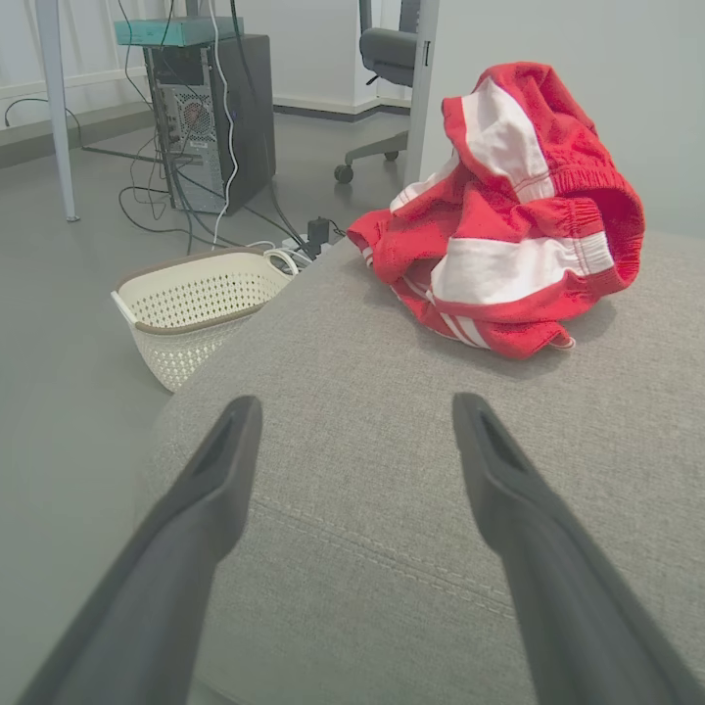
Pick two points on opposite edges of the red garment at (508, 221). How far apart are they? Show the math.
True size ≈ 17.0 cm
Endpoints: (419, 319), (594, 129)
Size in the image = √((594 - 419)² + (319 - 129)²) = 258 px
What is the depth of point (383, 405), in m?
0.272
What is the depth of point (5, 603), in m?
0.494
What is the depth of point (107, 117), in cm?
221.4
